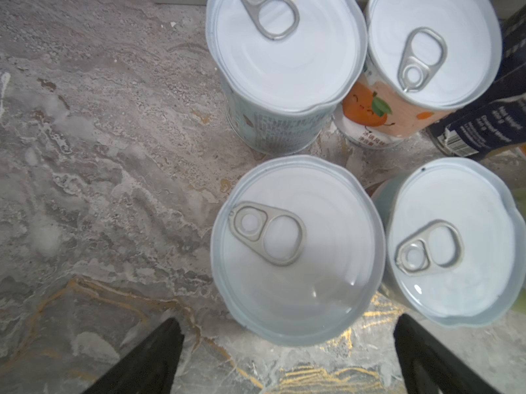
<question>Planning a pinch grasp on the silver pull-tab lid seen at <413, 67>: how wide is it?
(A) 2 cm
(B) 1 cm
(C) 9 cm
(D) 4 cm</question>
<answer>A</answer>
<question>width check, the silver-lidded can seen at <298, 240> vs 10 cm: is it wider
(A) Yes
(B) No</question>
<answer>B</answer>
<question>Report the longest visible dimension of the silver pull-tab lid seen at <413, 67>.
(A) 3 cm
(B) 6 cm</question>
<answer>A</answer>
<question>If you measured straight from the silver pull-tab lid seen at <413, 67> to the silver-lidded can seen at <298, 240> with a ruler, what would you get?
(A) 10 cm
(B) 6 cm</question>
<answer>A</answer>
